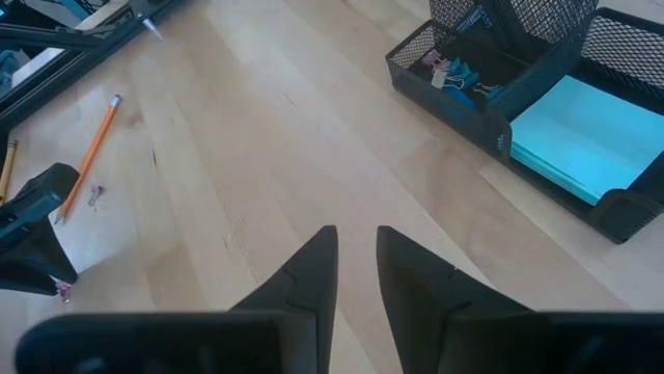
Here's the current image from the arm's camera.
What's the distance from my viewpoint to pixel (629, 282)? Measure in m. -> 0.187 m from the camera.
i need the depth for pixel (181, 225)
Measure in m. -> About 0.323 m.
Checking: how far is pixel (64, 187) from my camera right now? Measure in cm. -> It's roughly 29.2 cm from the lens.
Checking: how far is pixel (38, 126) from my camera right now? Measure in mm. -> I'd estimate 525 mm.
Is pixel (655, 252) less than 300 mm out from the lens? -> yes
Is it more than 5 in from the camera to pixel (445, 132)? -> yes
